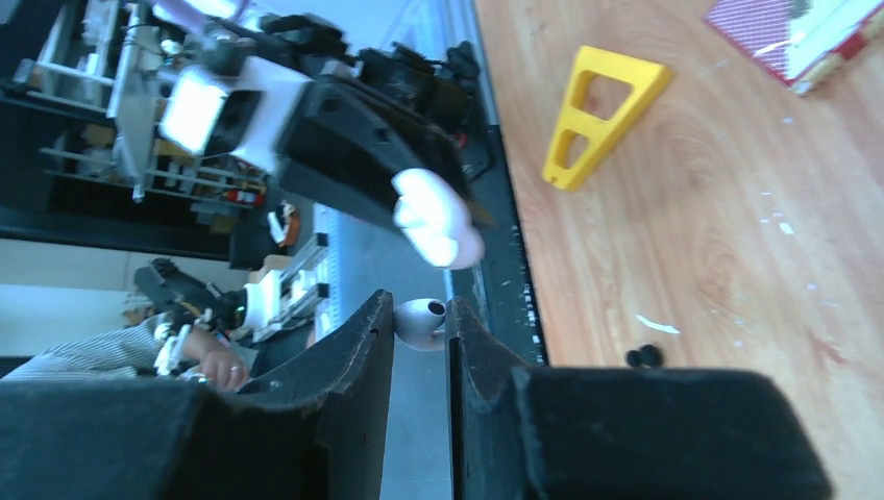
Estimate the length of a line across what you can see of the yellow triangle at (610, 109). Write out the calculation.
Real span ≈ 10.0 cm
Edge pixels: (591, 172), (626, 57)
Span in pixels = √((626 - 591)² + (172 - 57)²) = 120 px
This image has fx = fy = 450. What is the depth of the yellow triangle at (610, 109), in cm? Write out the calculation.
Depth = focal length × real span / span in pixels = 450 × 10.0 / 120 = 37.5 cm
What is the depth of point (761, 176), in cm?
29.3
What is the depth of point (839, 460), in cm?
24.4
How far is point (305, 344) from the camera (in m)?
0.981
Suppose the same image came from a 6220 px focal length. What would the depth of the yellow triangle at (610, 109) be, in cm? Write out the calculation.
Depth = focal length × real span / span in pixels = 6220 × 10.0 / 120 = 518.3 cm
